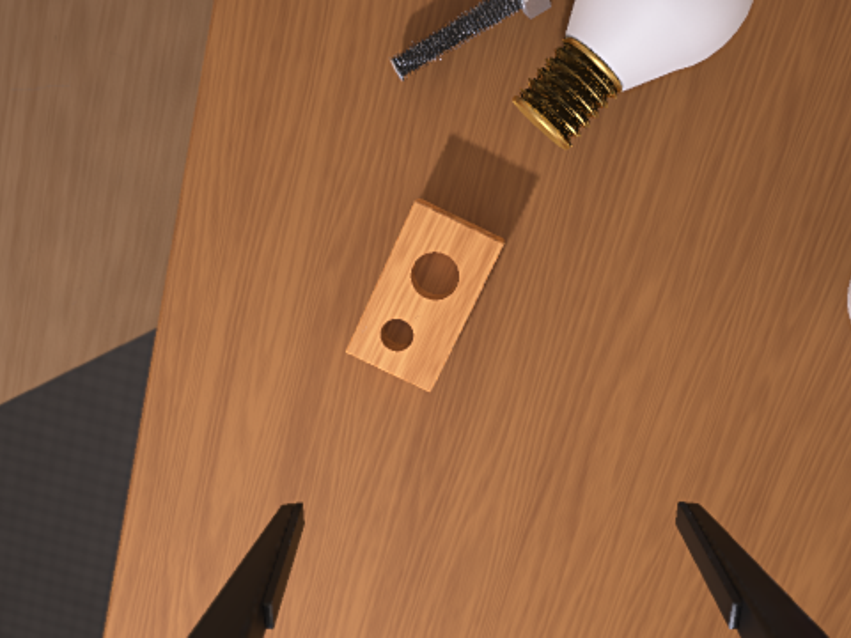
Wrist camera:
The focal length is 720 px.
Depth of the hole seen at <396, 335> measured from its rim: 12 mm
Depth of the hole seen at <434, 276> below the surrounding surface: 12 mm
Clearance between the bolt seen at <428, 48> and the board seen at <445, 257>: 42 mm
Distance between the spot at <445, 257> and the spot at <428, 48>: 74 mm
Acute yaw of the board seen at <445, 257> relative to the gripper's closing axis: 64 deg
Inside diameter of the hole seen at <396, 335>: 13 mm
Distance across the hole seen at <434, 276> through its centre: 18 mm
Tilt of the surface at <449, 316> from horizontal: 0 deg
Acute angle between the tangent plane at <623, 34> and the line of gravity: 63 deg
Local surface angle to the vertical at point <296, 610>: 90 deg
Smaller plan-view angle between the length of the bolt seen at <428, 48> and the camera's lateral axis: 29 deg
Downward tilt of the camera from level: 77 deg
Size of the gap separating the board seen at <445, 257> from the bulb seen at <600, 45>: 38 mm
